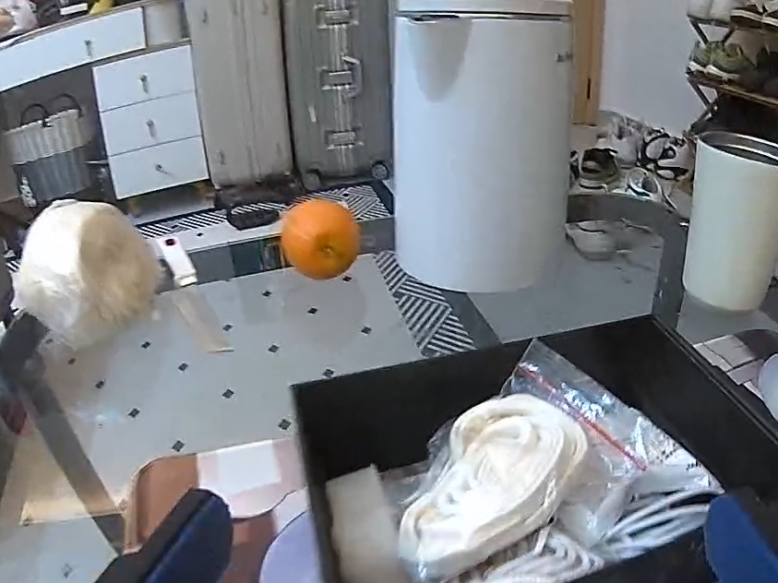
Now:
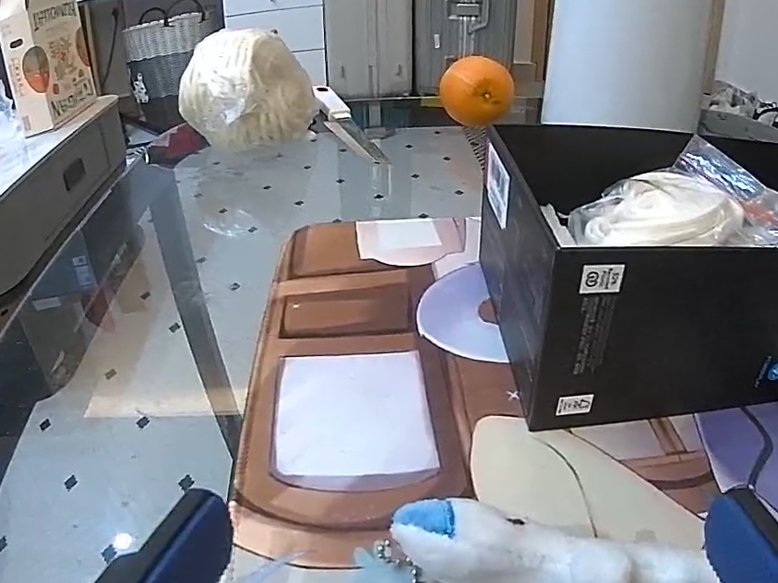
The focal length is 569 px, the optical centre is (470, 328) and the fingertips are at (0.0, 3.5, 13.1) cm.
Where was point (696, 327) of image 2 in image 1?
out of view
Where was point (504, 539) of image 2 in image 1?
out of view
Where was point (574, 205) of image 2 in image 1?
[400, 462]
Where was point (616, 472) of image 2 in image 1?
out of view
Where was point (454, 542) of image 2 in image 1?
out of view
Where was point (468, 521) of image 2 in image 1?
out of view
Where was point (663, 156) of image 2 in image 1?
[494, 380]
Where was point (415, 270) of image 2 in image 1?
[256, 523]
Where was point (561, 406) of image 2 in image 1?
out of view
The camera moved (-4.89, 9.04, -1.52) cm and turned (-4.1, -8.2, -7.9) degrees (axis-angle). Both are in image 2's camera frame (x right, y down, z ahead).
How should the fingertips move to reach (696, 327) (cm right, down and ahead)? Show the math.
Match in image 1: out of view, so can't triangulate
Depth by eye ≈ 17.7 cm
Right of the camera ≈ 7.4 cm
Down from the camera ≈ 0.0 cm
From the fingertips = (right, down, depth) - fingertips = (7.4, 0.0, 17.7) - (0.0, 3.5, 13.1) = (7.4, -3.5, 4.6) cm
If I closed now, would that point be between the fingertips? no
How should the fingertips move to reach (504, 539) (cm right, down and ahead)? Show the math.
Match in image 1: out of view, so can't triangulate
Depth by eye ≈ 12.5 cm
Right of the camera ≈ 0.8 cm
Down from the camera ≈ 4.9 cm
From the fingertips = (right, down, depth) - fingertips = (0.8, 4.9, 12.5) - (0.0, 3.5, 13.1) = (0.8, 1.4, -0.6) cm
If I closed now, would that point be between the fingertips? maybe
